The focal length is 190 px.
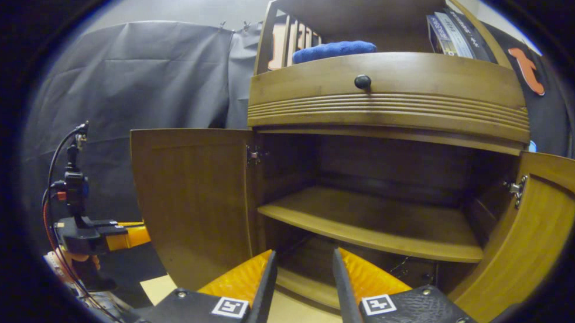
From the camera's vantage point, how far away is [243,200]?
1.304 ft

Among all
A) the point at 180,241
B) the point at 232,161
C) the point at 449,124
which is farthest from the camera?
the point at 232,161

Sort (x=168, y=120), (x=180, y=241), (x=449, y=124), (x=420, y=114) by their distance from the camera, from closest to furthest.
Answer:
(x=449, y=124) → (x=420, y=114) → (x=180, y=241) → (x=168, y=120)

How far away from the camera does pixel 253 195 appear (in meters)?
0.413

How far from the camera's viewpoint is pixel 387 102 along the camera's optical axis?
227 millimetres

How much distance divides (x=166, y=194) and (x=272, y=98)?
0.285 metres

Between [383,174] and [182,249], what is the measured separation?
0.574 metres

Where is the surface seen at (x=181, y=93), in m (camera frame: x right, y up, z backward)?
(-0.496, 0.364, -0.719)

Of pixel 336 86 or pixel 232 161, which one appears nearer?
pixel 336 86

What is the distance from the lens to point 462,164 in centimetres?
35.9

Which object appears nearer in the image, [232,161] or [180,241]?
[180,241]

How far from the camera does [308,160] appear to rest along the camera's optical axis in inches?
23.72

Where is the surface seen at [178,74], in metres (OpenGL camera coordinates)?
(-0.529, 0.478, -0.700)

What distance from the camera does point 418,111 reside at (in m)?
0.198

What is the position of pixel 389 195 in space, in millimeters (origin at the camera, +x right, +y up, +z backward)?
(313, -116, -505)

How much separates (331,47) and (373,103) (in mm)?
180

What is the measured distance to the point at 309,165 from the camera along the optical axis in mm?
608

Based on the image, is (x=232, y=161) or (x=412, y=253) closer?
(x=412, y=253)

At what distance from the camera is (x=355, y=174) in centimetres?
58.2

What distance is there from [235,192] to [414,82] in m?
0.393

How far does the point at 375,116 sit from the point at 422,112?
0.228ft

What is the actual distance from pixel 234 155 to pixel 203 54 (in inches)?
32.18

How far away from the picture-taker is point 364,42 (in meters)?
0.276
